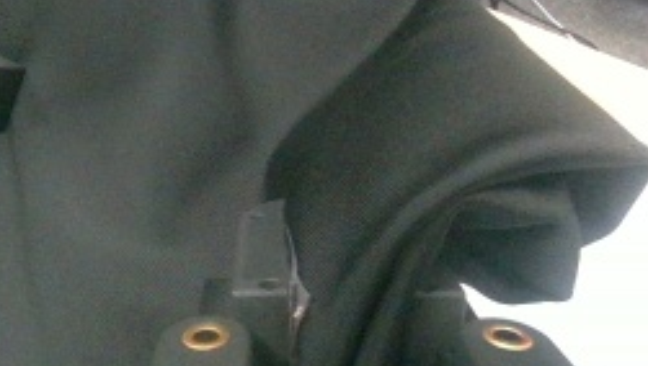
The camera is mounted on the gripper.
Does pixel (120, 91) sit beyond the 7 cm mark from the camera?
yes

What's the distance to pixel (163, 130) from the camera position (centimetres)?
about 12.0 cm

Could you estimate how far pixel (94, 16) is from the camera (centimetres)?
about 13.5 cm

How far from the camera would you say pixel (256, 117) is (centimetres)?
about 11.1 cm

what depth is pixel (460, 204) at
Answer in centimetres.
about 8.4 cm

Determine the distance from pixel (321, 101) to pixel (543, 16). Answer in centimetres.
about 170.6 cm

